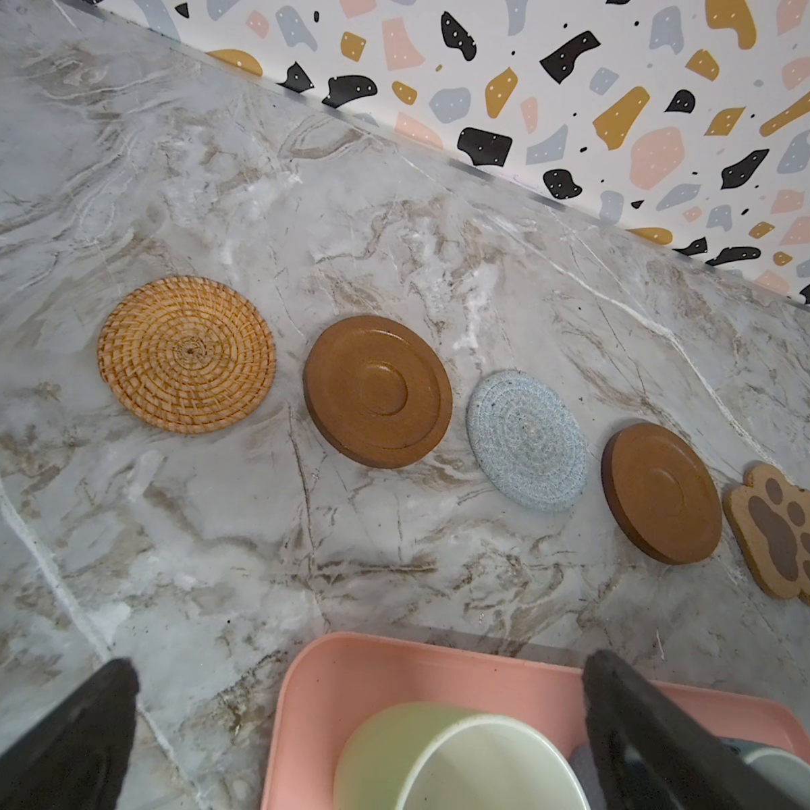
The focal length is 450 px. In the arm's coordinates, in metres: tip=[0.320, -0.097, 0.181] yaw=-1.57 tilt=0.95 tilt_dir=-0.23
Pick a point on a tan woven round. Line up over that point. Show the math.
Tan woven round: pixel (187, 347)
Where the gripper would land: (252, 674)
Gap right in the picture ≈ -0.059 m
Gap up in the picture ≈ 0.177 m
Picture right, in the arm's axes = (cos(yaw), sin(yaw)) = (cos(-1.57), sin(-1.57)) = (0.001, -1.000)
Picture up, in the arm's axes = (-sin(yaw), cos(yaw)) = (1.000, 0.001)
Move = gap right × picture right + gap up × picture up = -0.059 × (0.001, -1.000) + 0.177 × (1.000, 0.001) = (0.177, 0.059) m
New position = tip + move = (0.320, -0.097) + (0.177, 0.059) = (0.497, -0.038) m
Length of the move = √(0.177² + 0.059²) = 0.187 m
Lined up before the move (within 0.02 m)? 0.187 ≥ 0.02, so no
